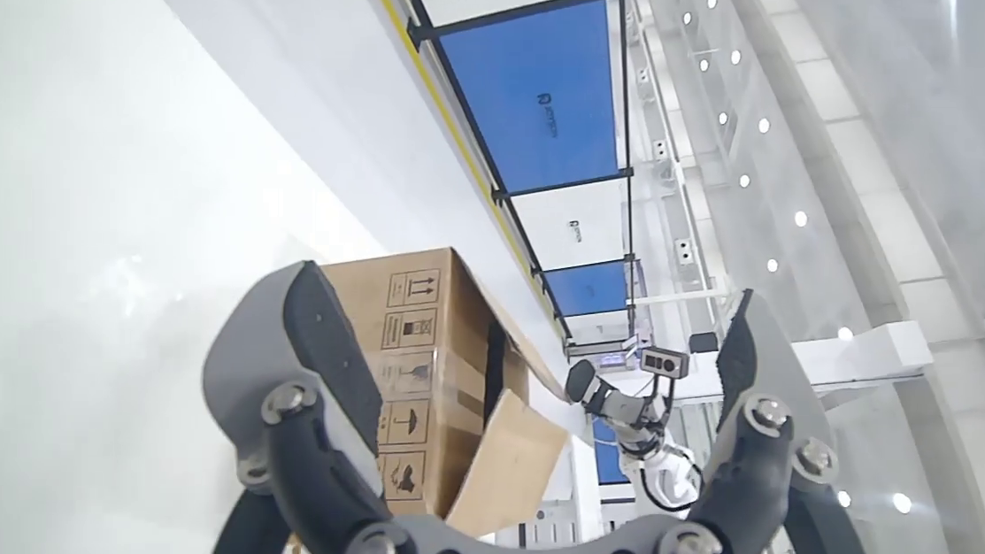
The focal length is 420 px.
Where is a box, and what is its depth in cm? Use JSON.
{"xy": [446, 359], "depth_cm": 36.2}
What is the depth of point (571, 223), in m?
3.867
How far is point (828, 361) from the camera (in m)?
5.833
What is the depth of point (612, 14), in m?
2.229
